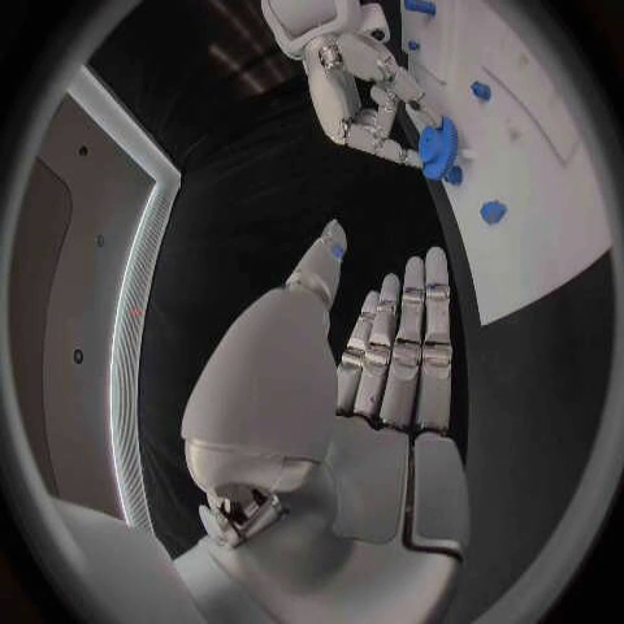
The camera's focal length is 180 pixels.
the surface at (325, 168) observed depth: 731 mm
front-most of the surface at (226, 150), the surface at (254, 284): The surface at (254, 284)
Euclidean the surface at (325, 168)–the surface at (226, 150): 1018 mm
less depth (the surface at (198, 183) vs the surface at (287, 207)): The surface at (287, 207)
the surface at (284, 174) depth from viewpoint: 830 mm
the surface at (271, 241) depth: 749 mm
